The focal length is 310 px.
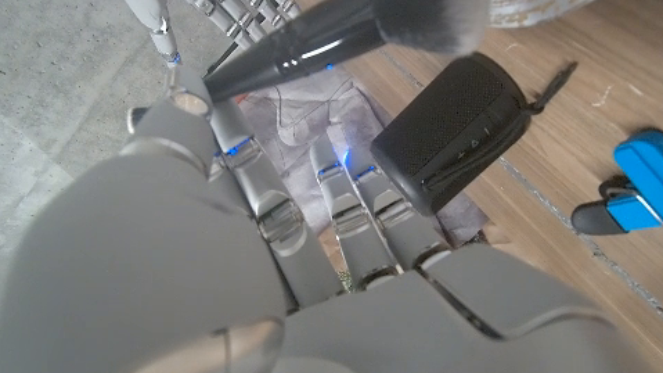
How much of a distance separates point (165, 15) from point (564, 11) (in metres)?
0.345

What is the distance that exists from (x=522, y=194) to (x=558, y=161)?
0.404ft

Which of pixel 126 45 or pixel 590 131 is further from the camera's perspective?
pixel 126 45

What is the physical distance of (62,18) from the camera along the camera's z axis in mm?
683

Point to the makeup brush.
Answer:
(343, 24)

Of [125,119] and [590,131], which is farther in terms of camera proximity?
[125,119]

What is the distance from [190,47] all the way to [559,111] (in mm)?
928

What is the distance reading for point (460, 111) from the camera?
23.3 centimetres

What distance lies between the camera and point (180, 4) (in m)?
0.810

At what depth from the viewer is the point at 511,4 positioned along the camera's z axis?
160 mm

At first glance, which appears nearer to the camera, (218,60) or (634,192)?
(634,192)

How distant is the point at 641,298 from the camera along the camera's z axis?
28.4 cm

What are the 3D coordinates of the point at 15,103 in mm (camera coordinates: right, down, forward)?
(-739, -176, 722)

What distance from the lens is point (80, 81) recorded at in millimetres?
776

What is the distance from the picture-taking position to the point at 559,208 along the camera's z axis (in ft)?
0.977

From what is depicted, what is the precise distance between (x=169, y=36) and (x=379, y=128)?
1.472ft

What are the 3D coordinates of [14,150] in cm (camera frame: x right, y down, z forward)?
(-81.5, -8.3, 78.2)

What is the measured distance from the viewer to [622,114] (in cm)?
16.7
